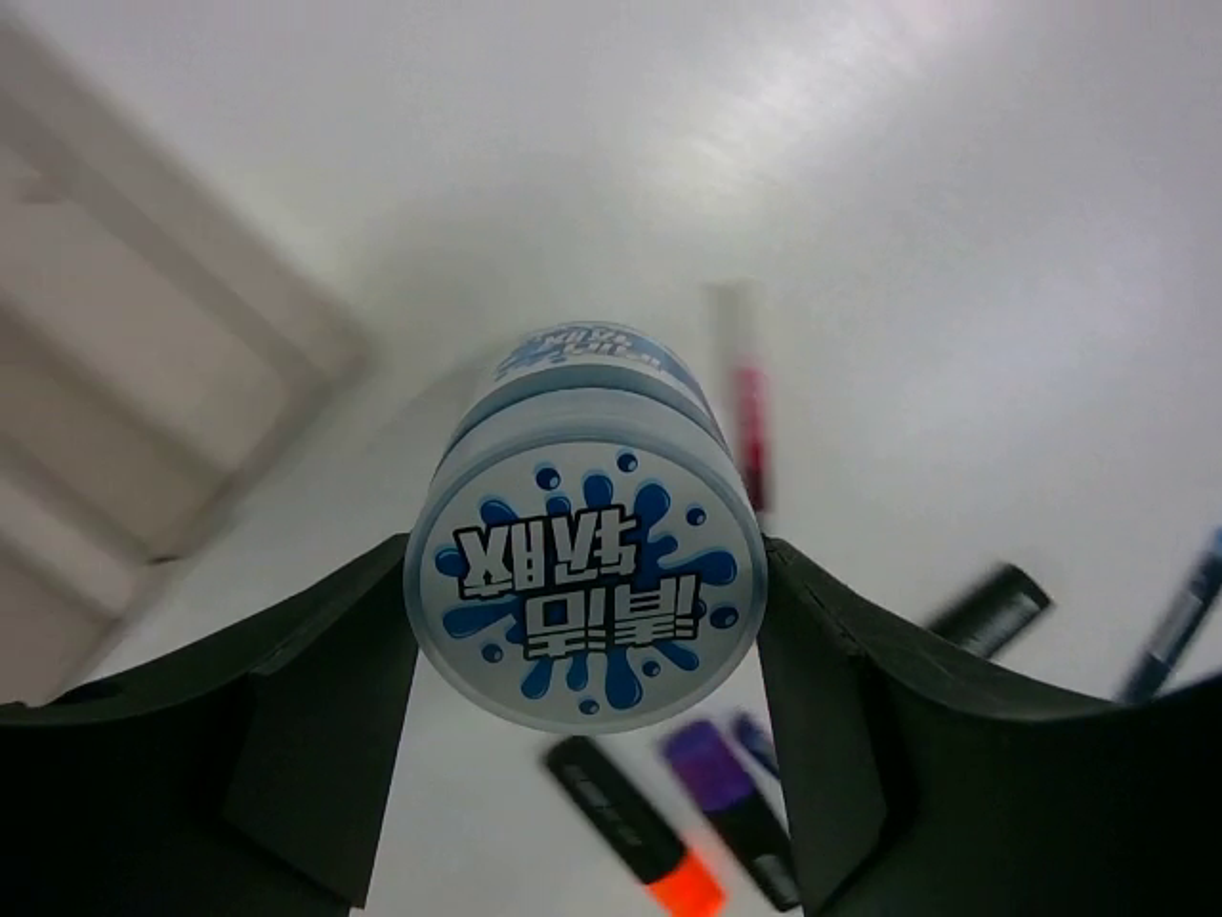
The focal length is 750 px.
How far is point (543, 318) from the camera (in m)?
0.25
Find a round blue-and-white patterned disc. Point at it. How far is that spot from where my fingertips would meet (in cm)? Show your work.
Where the fingertips would meet: pixel (584, 552), depth ≈ 14.9 cm
Round blue-and-white patterned disc: pixel (585, 583), depth ≈ 12.3 cm
Ahead = object depth − fingertip depth = 12.3 − 14.9 = -2.6 cm
Right of the fingertips ≈ 0.1 cm
Down from the fingertips ≈ 0.2 cm
Total distance = √(ahead² + right² + down²) = √((-2.6)² + 0.1² + 0.2²) = 2.6 cm
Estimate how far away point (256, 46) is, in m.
0.23
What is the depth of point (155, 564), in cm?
28.0
